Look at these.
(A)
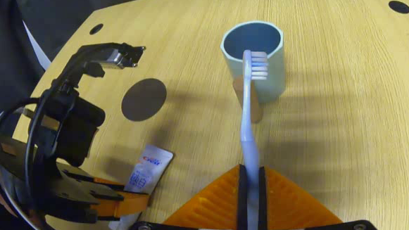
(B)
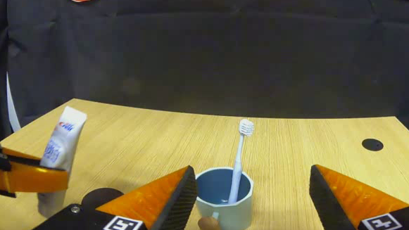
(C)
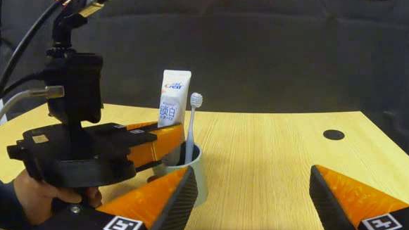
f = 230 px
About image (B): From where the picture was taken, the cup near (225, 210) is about 24.7 cm away.
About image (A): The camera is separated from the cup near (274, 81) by 25.4 cm.
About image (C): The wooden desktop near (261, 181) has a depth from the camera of 36.1 cm.
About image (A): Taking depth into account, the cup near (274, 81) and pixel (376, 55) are 17.9 cm apart.
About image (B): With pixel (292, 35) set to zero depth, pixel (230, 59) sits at 8.3 cm.
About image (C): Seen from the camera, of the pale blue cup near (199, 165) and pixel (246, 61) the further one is pixel (246, 61).
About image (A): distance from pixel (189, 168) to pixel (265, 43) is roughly 20.5 cm
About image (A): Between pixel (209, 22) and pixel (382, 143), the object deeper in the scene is pixel (209, 22).
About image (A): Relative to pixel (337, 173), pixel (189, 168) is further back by 7.1 cm.
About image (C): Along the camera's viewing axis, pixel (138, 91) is 68.6 cm out.
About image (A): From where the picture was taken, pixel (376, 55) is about 25.2 cm away.
